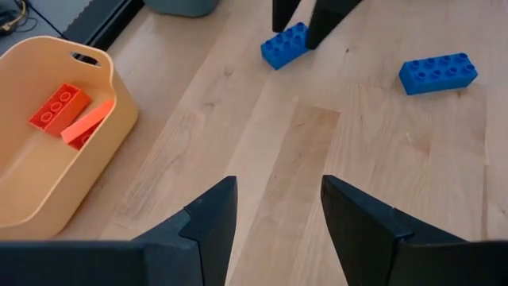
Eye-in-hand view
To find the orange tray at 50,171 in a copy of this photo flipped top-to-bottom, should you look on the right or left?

left

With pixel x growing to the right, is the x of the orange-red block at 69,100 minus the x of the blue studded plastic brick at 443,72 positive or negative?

negative

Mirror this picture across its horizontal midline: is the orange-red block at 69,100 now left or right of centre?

left

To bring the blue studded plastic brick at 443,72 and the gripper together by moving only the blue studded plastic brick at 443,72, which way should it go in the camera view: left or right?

left

